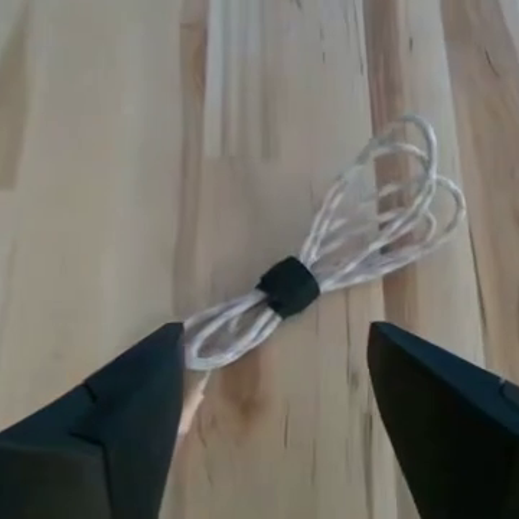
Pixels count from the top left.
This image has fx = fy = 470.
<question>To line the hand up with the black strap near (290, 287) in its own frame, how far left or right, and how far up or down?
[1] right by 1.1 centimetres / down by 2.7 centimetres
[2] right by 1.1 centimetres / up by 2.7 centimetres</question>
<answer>[1]</answer>
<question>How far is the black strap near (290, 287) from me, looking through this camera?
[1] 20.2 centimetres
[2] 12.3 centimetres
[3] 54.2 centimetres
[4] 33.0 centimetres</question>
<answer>[1]</answer>
